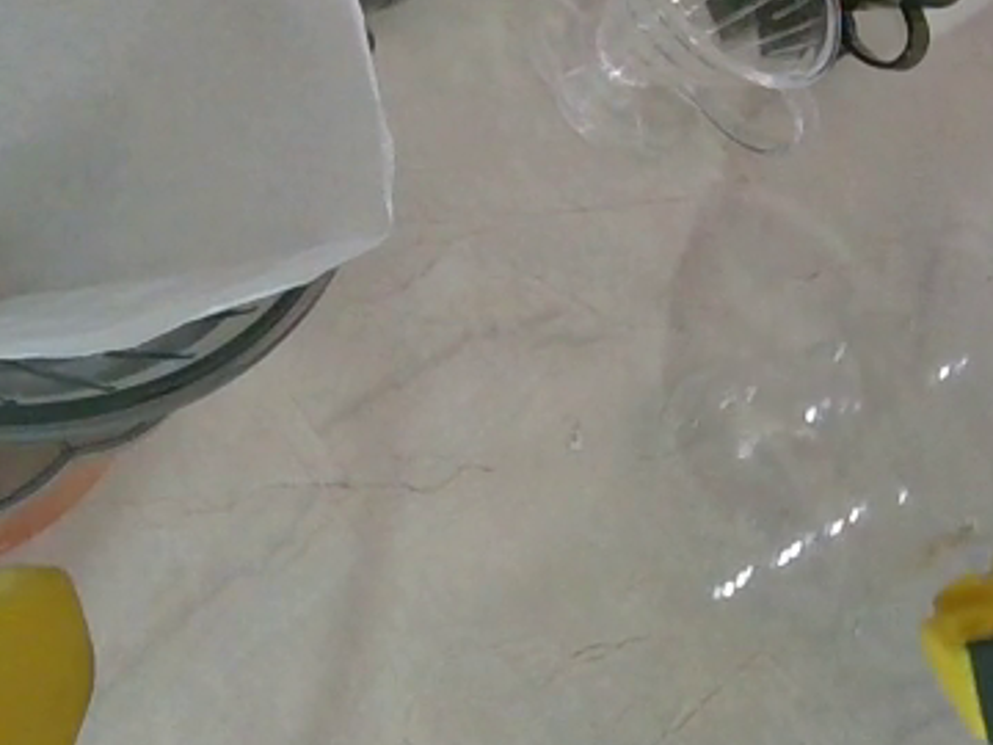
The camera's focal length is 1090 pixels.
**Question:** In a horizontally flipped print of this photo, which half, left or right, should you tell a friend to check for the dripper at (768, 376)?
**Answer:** Left

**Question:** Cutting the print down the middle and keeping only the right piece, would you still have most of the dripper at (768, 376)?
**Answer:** Yes

